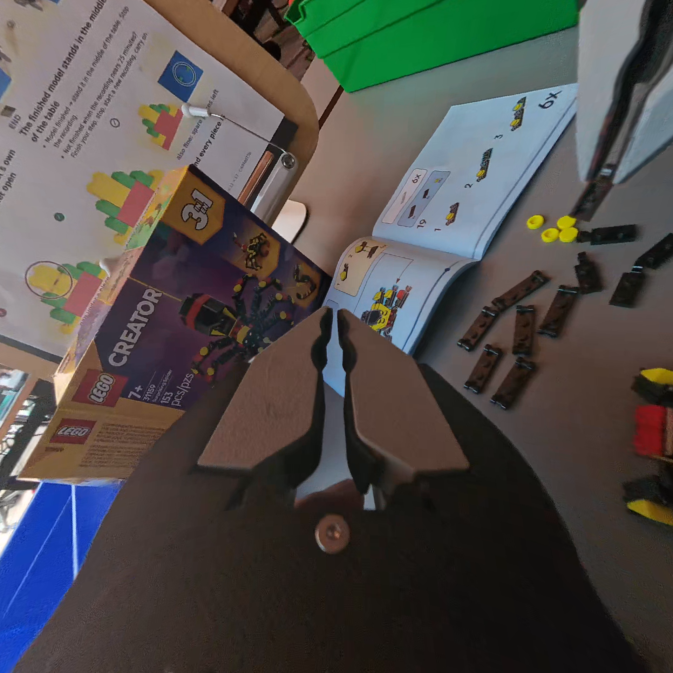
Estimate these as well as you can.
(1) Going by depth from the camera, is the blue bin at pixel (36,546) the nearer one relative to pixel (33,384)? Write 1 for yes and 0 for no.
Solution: 1
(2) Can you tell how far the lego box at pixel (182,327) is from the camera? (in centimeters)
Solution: I'd estimate 18.4 centimeters.
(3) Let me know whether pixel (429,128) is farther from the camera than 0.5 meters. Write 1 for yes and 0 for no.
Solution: 0
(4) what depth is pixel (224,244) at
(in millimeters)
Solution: 189 millimeters or so.
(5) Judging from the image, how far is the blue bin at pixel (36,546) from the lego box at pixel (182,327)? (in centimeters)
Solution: I get 27.5 centimeters.
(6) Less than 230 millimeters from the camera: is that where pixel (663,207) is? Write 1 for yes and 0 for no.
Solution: 1
